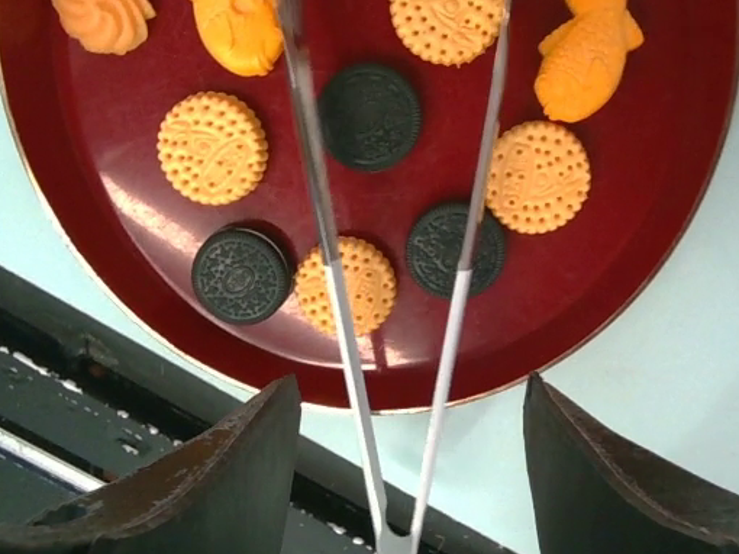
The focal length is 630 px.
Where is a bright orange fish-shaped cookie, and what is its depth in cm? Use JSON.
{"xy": [584, 50], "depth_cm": 25.2}
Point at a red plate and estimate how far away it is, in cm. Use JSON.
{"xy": [89, 100], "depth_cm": 27.8}
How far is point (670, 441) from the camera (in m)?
0.33
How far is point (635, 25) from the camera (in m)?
0.25
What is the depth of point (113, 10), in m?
0.26
